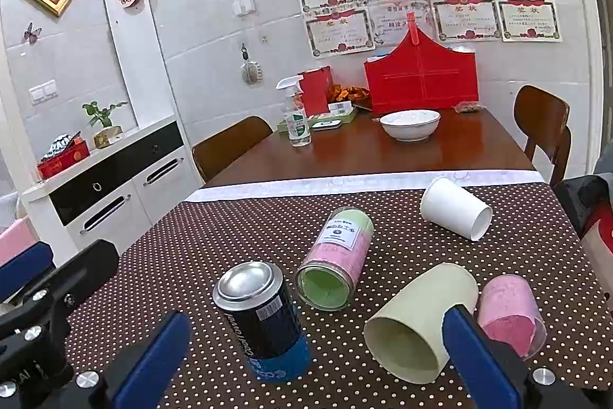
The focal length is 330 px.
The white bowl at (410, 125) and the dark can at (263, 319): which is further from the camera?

the white bowl

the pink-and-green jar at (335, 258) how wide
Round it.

6 cm

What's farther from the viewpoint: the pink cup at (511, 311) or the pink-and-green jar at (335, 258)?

the pink-and-green jar

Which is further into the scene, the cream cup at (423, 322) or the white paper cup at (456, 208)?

the white paper cup

